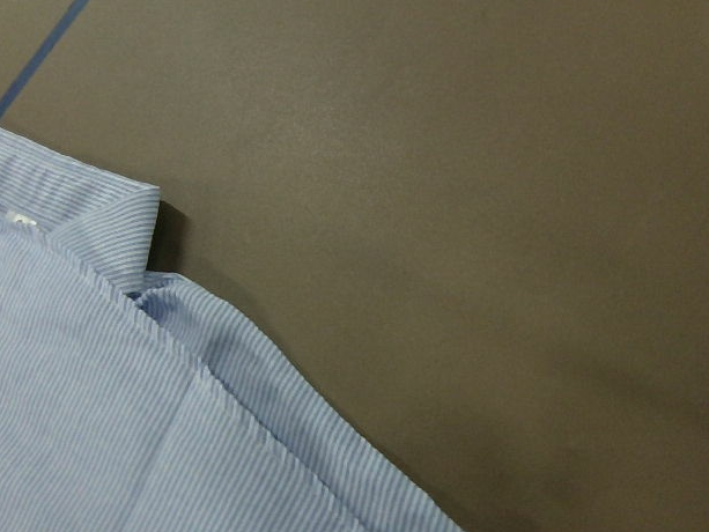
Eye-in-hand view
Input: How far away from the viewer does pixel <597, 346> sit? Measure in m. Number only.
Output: 0.175
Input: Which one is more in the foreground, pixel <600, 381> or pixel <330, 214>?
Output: pixel <600, 381>
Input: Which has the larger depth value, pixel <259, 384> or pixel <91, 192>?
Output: pixel <91, 192>
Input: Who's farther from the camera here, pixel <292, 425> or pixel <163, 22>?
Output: pixel <163, 22>
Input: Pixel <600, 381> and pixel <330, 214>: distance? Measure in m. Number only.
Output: 0.117
